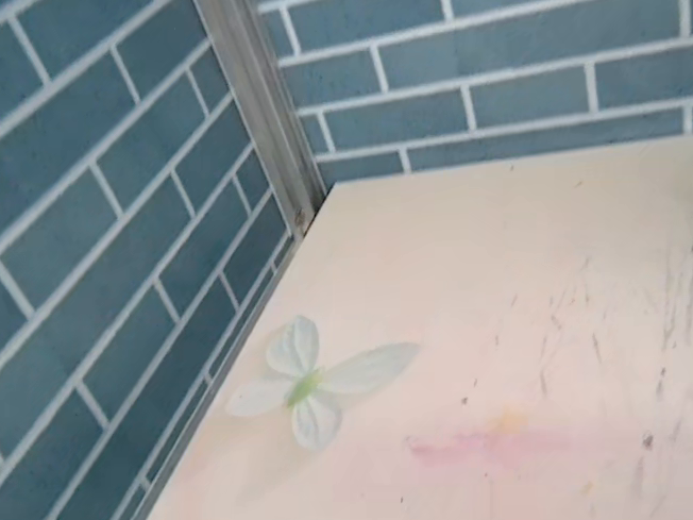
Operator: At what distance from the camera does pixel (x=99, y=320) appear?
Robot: I'd say 18.3in.
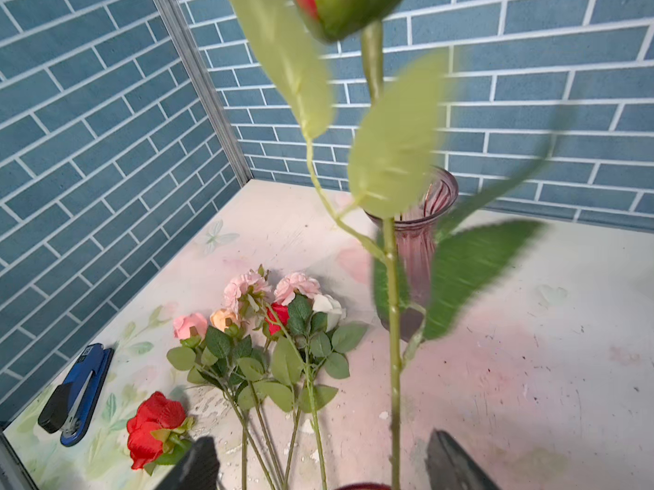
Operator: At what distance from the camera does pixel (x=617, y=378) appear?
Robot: I'd say 14.3in.
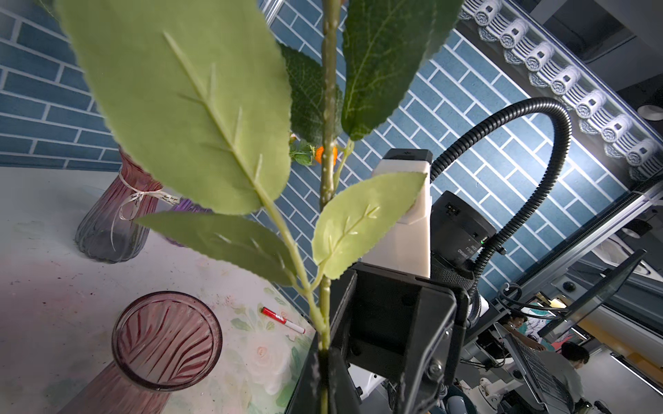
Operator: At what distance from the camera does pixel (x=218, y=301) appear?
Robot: I'd say 22.3in.
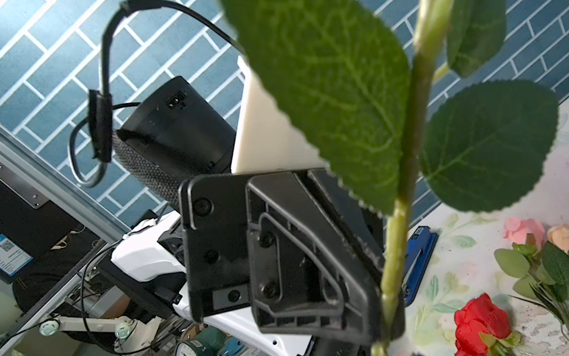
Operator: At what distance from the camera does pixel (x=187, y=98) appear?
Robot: I'd say 7.8in.
